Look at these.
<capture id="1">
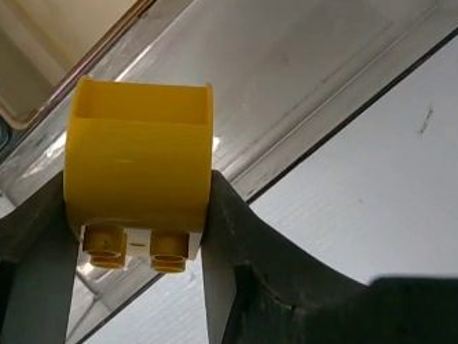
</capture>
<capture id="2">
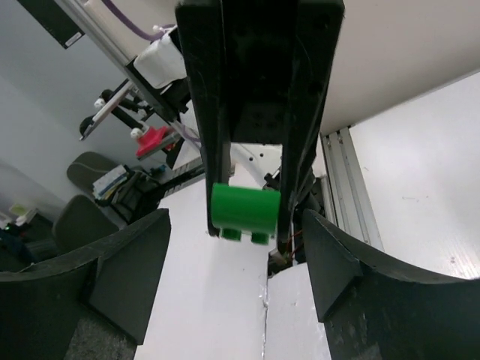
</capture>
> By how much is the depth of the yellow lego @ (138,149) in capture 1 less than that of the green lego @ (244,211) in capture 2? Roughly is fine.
20 mm.
